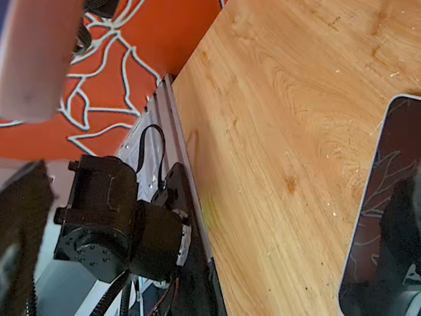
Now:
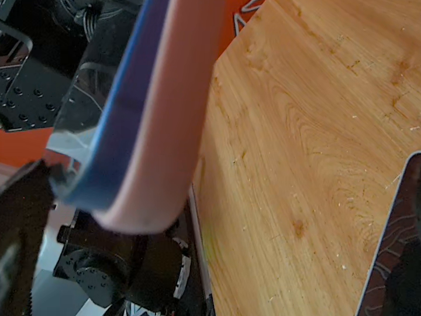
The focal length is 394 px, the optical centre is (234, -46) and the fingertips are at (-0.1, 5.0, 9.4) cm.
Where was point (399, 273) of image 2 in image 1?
[387, 211]
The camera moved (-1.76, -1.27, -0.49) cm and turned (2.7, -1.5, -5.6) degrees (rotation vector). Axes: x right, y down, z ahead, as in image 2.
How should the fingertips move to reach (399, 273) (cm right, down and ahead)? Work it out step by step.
Same point in image 1: (387, 211)
Lens distortion: small
Corrected for the turn = (387, 211) rotated by (-2.7, 1.5, 5.6) degrees = (376, 256)
Parallax in x = 376 - 399 = -23 px
Pixels from centre = 376 - 234 = 142 px
Depth = (focal length · move right - pixels from centre · move ahead) / parallax = (394 · (-1.76) - 142 · (-0.49)) / (-23) = (-693.44 - (-69.58)) / (-23) = -623.86 / (-23) = 27.1 cm
Right of the camera ≈ 11.4 cm
Down from the camera ≈ 20.6 cm
Offset = (right, down, depth) - fingertips = (11.4, 20.6, 27.1) - (-0.1, 5.0, 9.4) = (11.5, 15.6, 17.7) cm
Would closing now pinch that exact spot? no
